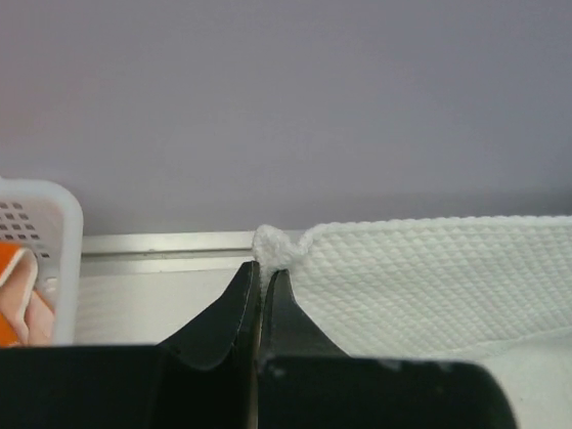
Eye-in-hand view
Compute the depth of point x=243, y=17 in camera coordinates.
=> Roughly 20.8 centimeters from the viewpoint.
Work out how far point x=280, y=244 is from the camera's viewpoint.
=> Approximately 15.4 centimeters.
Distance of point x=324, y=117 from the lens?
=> Approximately 28.5 centimeters.
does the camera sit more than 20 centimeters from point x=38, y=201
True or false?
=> True.
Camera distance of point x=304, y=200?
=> Depth: 39.0 centimeters.
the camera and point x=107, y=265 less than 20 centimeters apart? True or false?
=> False.
